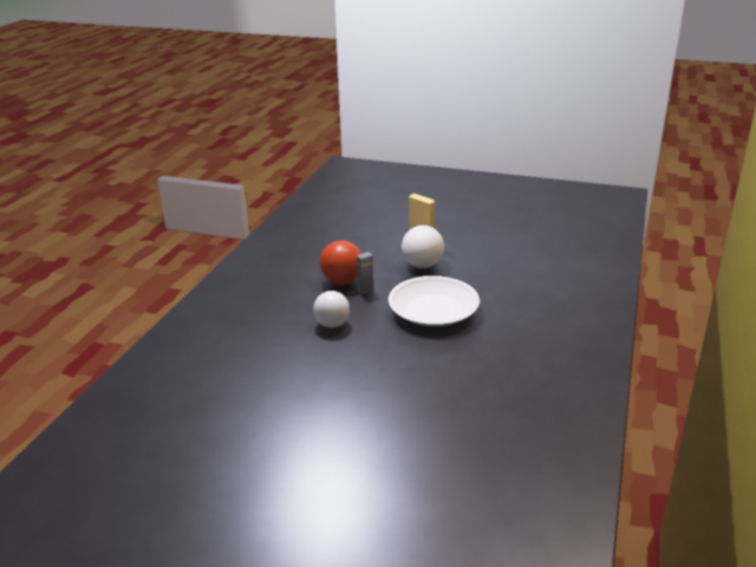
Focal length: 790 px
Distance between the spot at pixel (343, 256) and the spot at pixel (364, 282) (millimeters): 43
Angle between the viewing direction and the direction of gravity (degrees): 60
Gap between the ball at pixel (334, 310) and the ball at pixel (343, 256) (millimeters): 55
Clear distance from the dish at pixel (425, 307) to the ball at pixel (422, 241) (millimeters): 35
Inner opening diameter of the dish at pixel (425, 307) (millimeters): 103
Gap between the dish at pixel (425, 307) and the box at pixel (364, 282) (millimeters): 35
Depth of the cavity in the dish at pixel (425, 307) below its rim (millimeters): 15
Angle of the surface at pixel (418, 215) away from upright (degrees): 0
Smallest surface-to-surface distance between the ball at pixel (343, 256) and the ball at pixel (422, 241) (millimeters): 59
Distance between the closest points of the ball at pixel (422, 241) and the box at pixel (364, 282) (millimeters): 64
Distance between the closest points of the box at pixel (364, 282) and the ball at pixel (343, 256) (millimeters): 6
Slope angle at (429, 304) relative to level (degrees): 0
